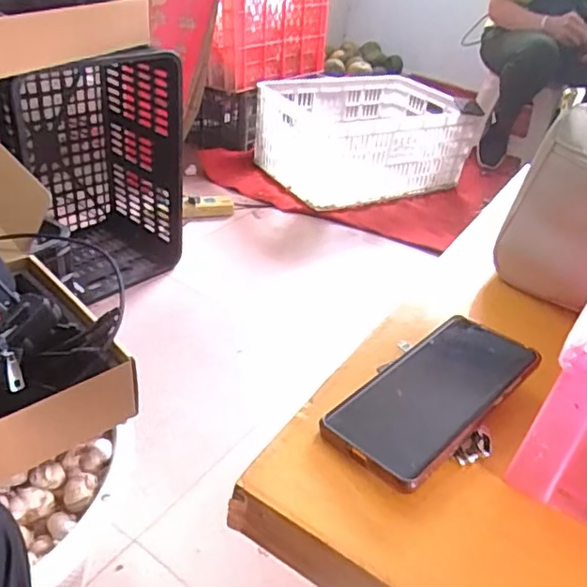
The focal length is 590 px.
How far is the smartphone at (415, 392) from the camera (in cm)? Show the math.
Opposite edges: (358, 459), (500, 333)
Physical size parallel to the image plane ≈ 13.0 cm
Apparent size = √((500 - 358)² + (459 - 333)²) = 190 px
Depth = focal length · physical size / apparent size = 590 · 13.0 / 190 = 40.4 cm
